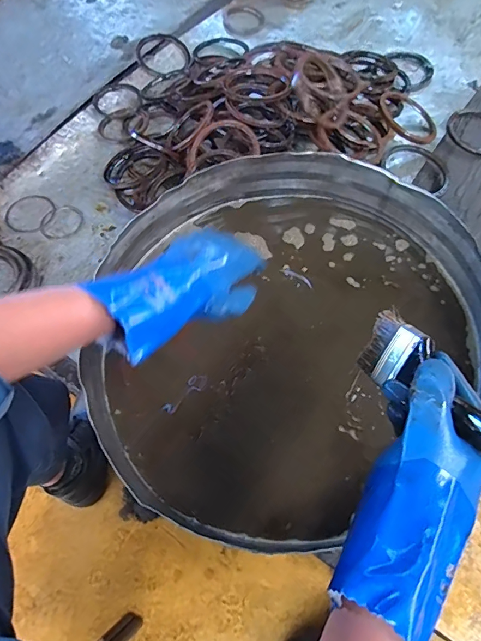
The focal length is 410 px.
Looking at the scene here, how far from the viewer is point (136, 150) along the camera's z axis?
3.612 feet

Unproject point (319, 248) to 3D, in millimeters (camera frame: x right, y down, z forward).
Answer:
(130, -119, 671)

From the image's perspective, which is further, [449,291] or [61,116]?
[61,116]

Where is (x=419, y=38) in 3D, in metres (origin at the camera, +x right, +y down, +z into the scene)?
(0.596, -0.938, 1.357)

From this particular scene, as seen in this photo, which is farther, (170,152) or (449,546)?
(170,152)

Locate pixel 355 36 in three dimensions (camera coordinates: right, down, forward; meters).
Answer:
(0.389, -0.963, 1.385)

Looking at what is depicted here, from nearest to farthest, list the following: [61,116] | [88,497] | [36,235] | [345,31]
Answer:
[88,497] < [36,235] < [61,116] < [345,31]

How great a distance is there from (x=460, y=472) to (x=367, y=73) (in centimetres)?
123.8

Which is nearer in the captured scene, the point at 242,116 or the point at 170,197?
the point at 170,197

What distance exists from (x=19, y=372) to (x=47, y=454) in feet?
0.795

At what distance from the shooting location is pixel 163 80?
1.259m

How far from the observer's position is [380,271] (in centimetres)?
64.3

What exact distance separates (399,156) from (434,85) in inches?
14.03

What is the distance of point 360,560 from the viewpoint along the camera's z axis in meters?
0.275

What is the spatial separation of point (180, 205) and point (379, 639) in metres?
0.585

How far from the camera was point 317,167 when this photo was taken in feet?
2.167

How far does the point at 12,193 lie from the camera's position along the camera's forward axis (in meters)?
1.077

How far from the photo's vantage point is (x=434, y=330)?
0.593 metres

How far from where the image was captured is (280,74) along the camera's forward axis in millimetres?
1115

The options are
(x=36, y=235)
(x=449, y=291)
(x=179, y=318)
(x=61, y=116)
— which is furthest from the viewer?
(x=61, y=116)

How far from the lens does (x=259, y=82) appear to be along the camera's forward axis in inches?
43.28

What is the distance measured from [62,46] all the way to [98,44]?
12.6 cm

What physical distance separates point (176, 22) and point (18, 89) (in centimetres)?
61.2
